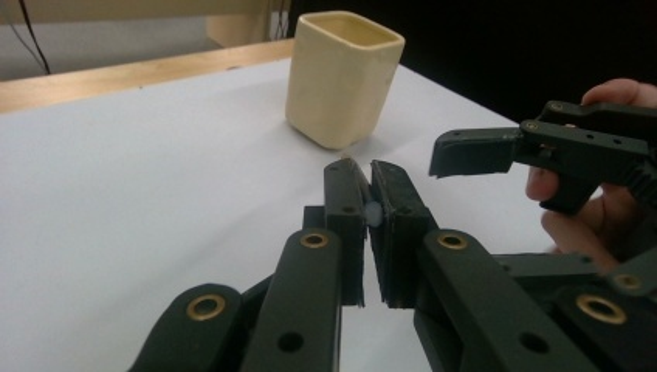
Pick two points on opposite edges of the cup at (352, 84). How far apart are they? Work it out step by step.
True size ≈ 9.9 cm
Edges: (291, 64), (386, 96)
Size in the image = sqrt((386 - 291)^2 + (96 - 64)^2) = 100 px
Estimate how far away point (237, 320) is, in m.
0.060
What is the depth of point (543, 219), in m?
0.188
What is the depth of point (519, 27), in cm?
69.8
